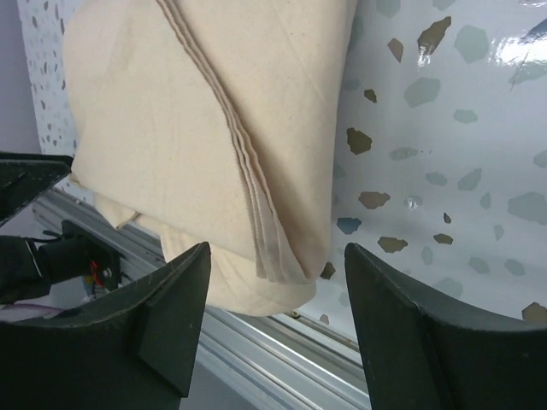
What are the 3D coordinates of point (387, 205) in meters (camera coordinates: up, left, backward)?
(0.003, -0.067, -0.210)

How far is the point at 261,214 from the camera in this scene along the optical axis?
0.536ft

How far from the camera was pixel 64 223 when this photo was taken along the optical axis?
23.44 inches

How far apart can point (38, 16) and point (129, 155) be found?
0.450 meters

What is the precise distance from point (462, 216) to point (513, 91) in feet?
0.216

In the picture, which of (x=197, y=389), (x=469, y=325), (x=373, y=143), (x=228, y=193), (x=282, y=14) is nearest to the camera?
(x=469, y=325)

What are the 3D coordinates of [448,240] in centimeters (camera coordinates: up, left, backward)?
(-1.7, -9.6, -19.1)

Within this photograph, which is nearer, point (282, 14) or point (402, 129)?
point (282, 14)

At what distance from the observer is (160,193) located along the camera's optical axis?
0.754 ft

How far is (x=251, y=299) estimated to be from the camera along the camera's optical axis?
21.5 centimetres

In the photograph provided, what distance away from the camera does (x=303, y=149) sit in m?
0.163

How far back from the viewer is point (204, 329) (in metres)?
0.374

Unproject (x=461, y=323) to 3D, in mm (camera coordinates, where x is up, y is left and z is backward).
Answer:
(-21, -34, -62)

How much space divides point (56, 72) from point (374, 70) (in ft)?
1.710

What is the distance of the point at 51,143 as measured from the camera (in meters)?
0.586

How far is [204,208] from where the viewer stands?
202 mm

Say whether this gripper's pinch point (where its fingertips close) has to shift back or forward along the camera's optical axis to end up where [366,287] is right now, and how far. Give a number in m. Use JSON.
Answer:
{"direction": "back", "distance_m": 0.034}

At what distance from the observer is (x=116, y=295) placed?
8.9 centimetres

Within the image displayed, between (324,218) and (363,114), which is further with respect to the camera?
(363,114)

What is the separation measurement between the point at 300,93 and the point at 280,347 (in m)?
0.226

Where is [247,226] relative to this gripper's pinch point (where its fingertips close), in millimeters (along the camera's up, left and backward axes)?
(9, 16, -28)

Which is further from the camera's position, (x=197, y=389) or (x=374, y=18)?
(x=197, y=389)

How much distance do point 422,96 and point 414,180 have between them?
0.047m

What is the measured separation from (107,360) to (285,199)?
119 millimetres

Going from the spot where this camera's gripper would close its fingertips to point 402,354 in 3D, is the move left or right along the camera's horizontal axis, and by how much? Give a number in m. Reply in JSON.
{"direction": "right", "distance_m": 0.031}

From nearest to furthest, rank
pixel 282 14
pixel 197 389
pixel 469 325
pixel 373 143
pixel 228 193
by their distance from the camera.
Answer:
pixel 469 325
pixel 282 14
pixel 228 193
pixel 373 143
pixel 197 389

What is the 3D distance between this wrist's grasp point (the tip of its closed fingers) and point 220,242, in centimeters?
6.1
